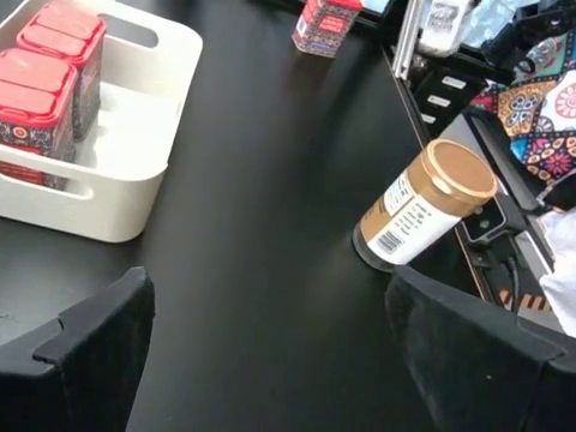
range to the red blocky spice container near [23, 94] from gripper tips (centimetres) ... 20.7
